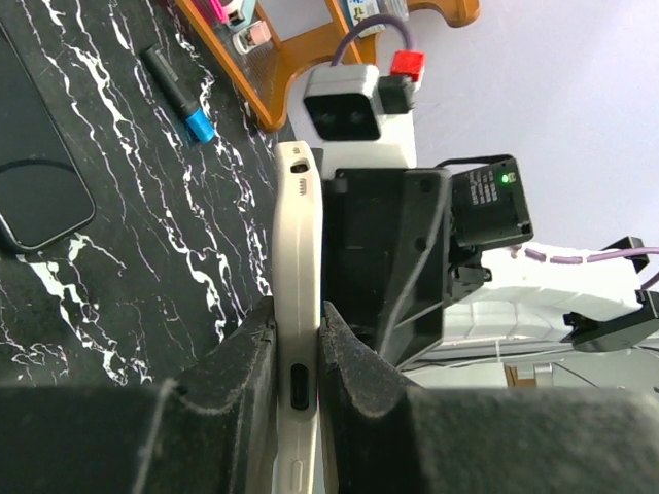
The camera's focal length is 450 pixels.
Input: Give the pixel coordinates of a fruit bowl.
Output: I don't see the fruit bowl anywhere in the frame.
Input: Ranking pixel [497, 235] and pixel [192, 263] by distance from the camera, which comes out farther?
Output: Pixel [192, 263] is further.
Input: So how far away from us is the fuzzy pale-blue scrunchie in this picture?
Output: This photo doesn't show any fuzzy pale-blue scrunchie.
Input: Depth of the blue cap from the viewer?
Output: The depth is 18 inches.
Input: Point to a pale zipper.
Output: I don't see any pale zipper in this image.
